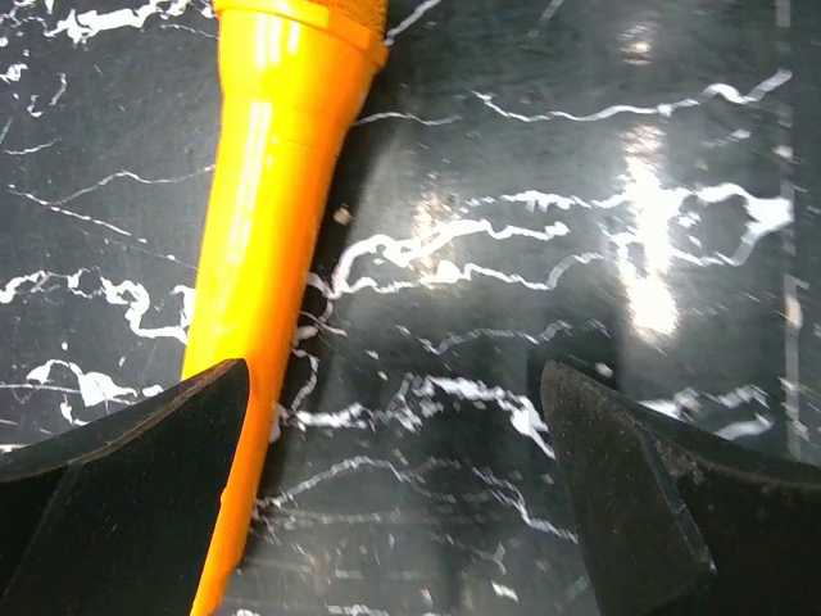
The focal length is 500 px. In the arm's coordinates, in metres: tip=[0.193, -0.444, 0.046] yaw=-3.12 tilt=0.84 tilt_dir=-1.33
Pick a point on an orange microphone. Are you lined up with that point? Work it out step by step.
Orange microphone: pixel (276, 193)
Where the gripper would land if lowered vertically: (413, 359)
Error right in the image ≈ -0.036 m
Error up in the image ≈ 0.053 m
Image right, in the arm's axes = (cos(yaw), sin(yaw)) = (cos(-3.12), sin(-3.12)) = (-1.000, -0.022)
Image up, in the arm's axes = (-sin(yaw), cos(yaw)) = (0.022, -1.000)
Move = error right · image right + error up · image up = -0.036 · (-1.000, -0.022) + 0.053 · (0.022, -1.000) = (0.037, -0.052) m
Target = tip + move = (0.193, -0.444) + (0.037, -0.052) = (0.230, -0.496) m
Length of the move = √(0.037² + (-0.052)²) = 0.064 m
Lined up (within 0.02 m)? 0.064 ≥ 0.02, so no
